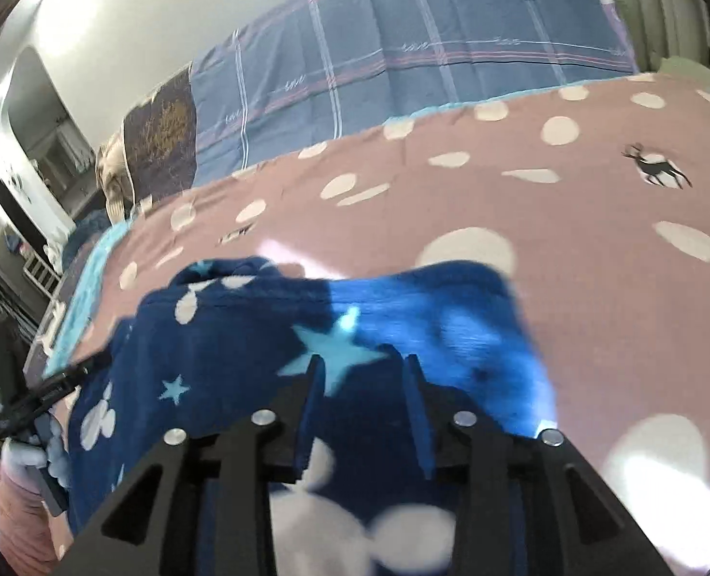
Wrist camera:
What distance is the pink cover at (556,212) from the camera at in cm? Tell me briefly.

The camera is 20.2 cm from the pink cover at (556,212).

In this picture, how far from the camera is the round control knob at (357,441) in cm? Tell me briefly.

I can't tell, because I don't see any round control knob.

